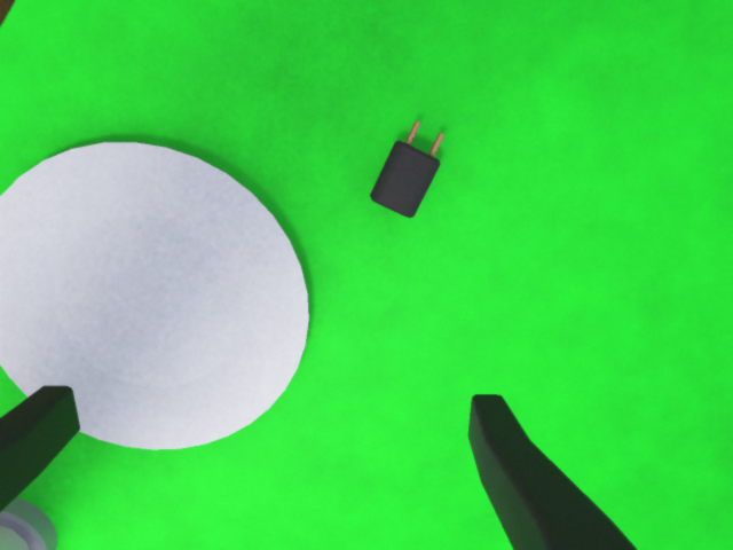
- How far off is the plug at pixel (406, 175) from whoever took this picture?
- about 36.4 centimetres
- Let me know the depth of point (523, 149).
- about 38.1 centimetres
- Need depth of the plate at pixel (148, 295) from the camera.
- about 40.2 centimetres
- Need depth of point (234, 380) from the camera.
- about 42.1 centimetres
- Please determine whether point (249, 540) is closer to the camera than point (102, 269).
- no
